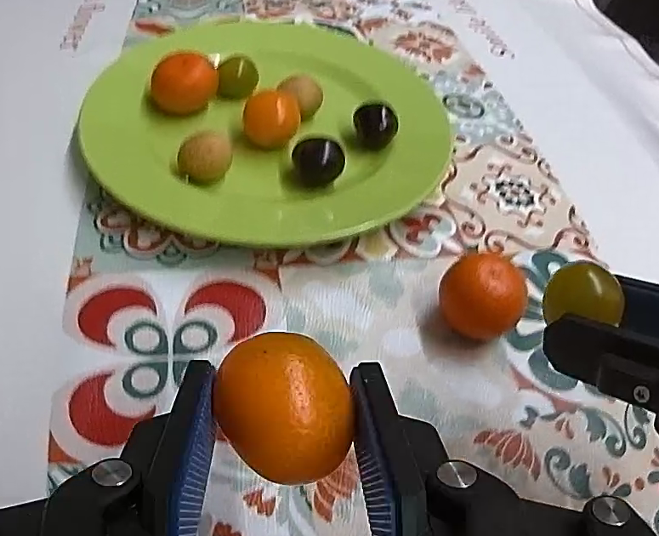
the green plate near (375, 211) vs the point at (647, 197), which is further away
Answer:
the point at (647, 197)
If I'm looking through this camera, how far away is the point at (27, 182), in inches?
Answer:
roughly 10.1 in
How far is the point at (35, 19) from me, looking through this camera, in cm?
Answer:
roughly 38.3 cm
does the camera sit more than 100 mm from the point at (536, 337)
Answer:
yes
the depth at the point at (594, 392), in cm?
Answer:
roughly 22.4 cm
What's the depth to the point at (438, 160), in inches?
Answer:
roughly 11.0 in
